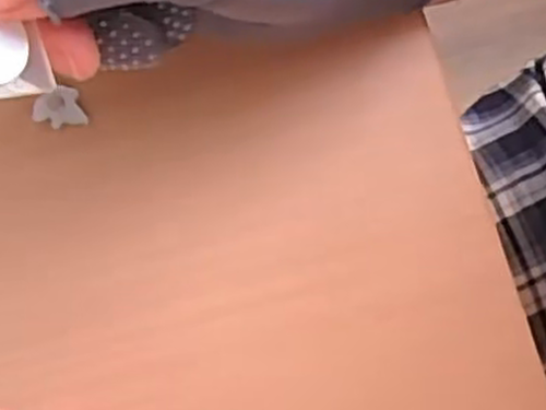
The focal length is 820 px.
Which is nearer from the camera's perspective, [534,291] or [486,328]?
[486,328]

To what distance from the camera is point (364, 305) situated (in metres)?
0.256

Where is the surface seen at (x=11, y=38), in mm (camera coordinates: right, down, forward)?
(-61, -39, 188)

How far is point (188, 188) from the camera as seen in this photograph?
0.842 feet

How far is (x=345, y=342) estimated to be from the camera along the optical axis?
0.253m

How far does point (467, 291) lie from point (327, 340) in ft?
0.152

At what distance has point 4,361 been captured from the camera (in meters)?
0.238

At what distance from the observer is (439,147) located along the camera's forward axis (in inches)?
10.56

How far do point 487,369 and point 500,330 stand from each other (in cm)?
1.2

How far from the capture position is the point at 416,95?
0.271m

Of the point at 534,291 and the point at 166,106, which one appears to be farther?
the point at 534,291

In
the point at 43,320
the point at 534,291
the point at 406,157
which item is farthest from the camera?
the point at 534,291

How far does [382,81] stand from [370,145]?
0.021 meters

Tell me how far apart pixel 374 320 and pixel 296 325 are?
0.078 feet

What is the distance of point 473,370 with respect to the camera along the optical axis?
0.256m

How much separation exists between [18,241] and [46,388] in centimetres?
4.6

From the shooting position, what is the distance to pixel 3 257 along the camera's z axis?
246 millimetres

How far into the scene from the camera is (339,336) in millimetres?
253

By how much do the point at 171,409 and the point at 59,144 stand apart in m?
0.089

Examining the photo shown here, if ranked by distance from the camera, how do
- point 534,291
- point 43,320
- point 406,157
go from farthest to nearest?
point 534,291
point 406,157
point 43,320

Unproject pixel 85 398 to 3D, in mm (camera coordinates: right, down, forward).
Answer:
(-55, 57, 236)

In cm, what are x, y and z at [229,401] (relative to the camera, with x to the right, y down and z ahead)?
(-1.3, 5.8, 24.3)

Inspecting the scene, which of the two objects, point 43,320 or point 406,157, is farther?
point 406,157
